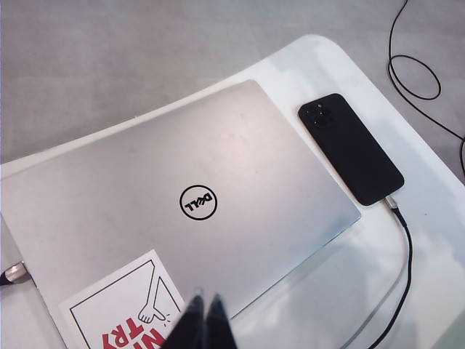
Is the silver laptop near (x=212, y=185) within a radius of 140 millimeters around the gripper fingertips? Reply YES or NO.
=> NO
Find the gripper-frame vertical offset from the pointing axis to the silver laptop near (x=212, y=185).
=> 108 millimeters down
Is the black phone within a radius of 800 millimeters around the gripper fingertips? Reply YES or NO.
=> YES
